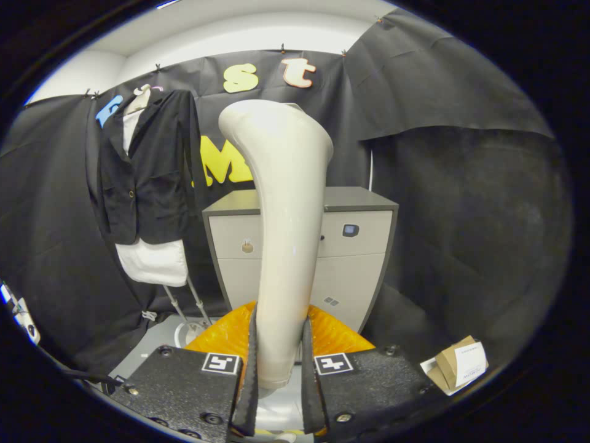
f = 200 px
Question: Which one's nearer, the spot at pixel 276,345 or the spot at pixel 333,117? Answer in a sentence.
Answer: That's the spot at pixel 276,345.

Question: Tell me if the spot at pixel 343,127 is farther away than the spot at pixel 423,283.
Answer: yes

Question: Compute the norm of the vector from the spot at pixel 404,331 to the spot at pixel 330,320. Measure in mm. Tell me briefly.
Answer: Around 568 millimetres, point to point.

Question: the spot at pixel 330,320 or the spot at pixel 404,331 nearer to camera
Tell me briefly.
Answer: The spot at pixel 330,320, I think.

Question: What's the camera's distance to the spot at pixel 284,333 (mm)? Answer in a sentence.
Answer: It's roughly 91 millimetres from the lens.

